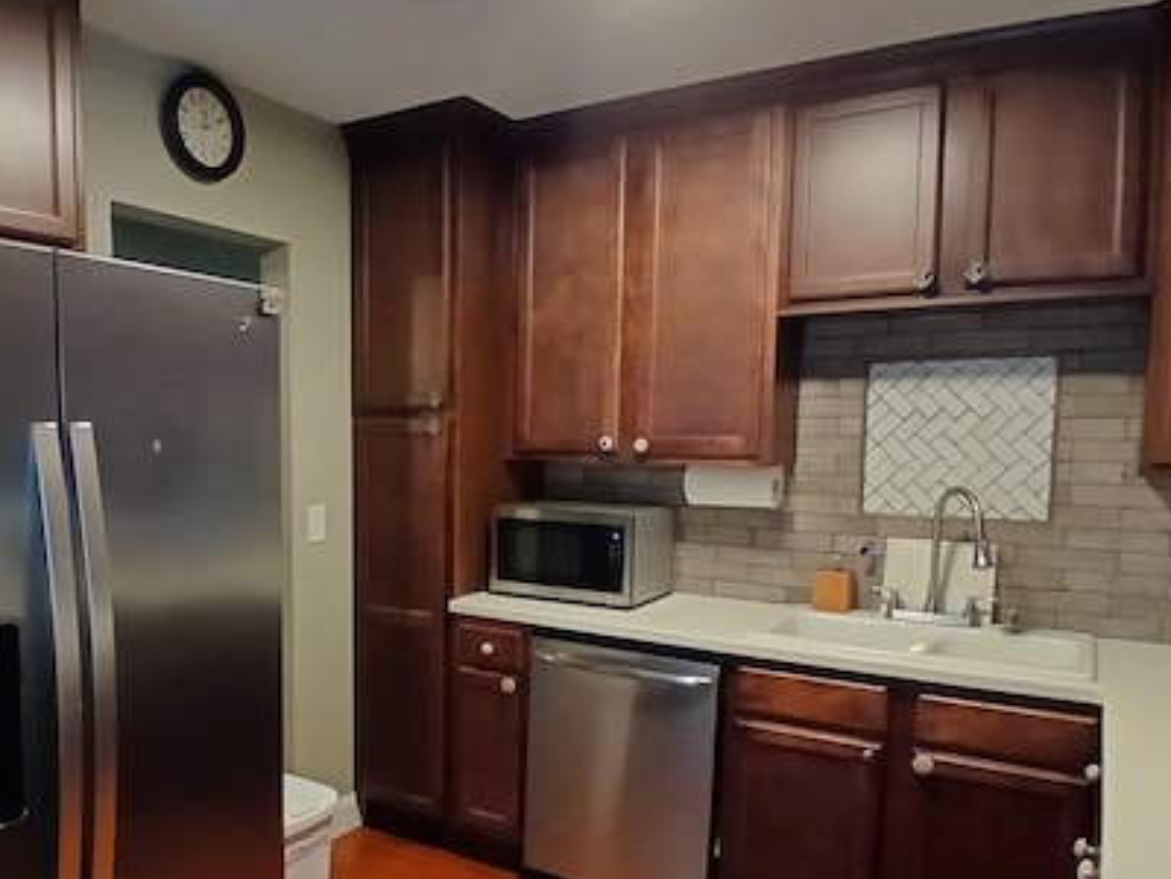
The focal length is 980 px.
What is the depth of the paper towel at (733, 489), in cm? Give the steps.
Edges: (682, 485), (784, 488)
True span ~ 33.3 cm
Apparent span = sqrt((784 - 682)**2 + (488 - 485)**2) = 102 px
Depth = focal length * true span / apparent span = 980 * 33.3 / 102 = 319.9 cm
